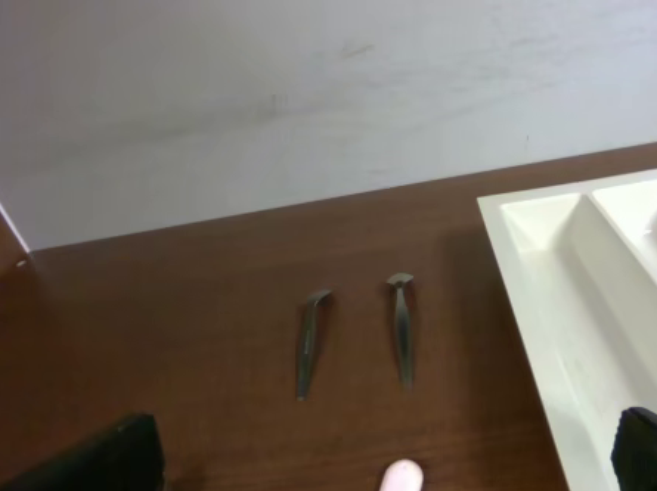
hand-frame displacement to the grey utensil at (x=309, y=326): 6.9 cm left; 14.8 cm down; 26.6 cm forward
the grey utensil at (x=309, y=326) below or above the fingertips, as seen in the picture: above
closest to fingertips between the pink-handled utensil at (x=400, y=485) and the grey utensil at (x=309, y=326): the pink-handled utensil
